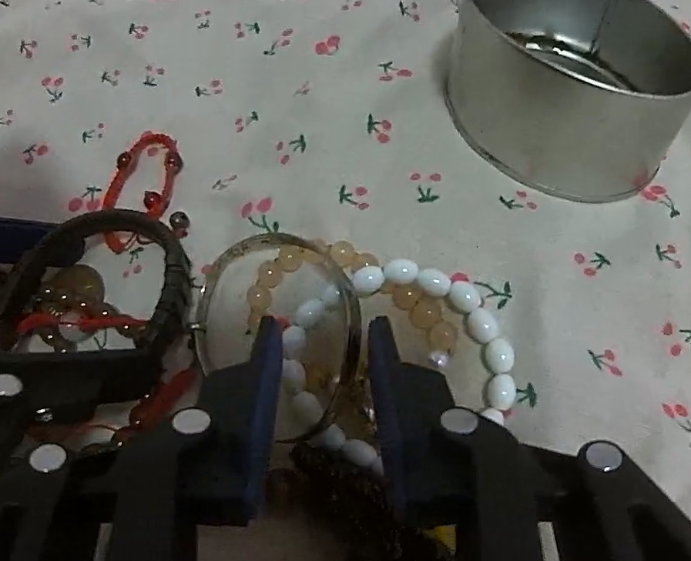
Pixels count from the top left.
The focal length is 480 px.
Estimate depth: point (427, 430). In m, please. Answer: It's 0.081 metres away.
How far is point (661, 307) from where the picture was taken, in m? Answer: Approximately 0.128 metres.
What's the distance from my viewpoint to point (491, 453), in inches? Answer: The depth is 2.8 inches.
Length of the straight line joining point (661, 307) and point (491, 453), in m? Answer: Roughly 0.098 metres in a straight line.
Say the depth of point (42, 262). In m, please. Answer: 0.151 metres.
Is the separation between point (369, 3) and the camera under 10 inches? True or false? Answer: true
